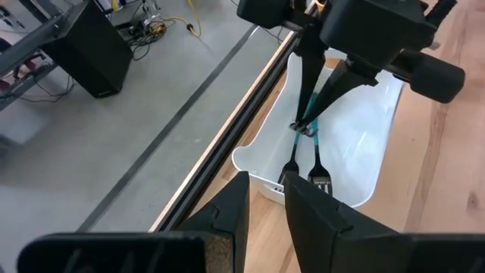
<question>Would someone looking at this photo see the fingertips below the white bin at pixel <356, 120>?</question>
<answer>yes</answer>
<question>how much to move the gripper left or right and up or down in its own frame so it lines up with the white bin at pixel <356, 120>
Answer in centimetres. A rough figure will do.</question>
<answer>right 14 / down 3</answer>
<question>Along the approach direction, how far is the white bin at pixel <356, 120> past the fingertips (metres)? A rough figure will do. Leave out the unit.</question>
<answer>0.22</answer>
